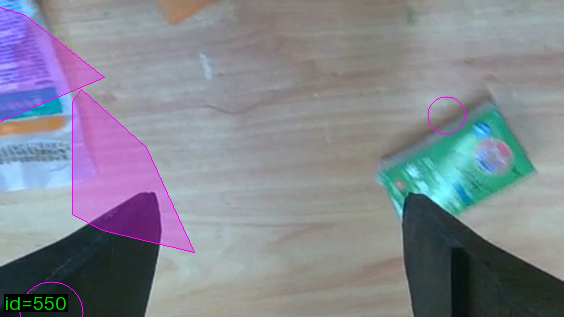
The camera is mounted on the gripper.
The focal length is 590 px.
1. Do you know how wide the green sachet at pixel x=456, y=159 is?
3.5cm
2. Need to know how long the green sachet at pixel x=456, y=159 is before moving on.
5.7cm
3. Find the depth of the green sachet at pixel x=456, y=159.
24.4cm
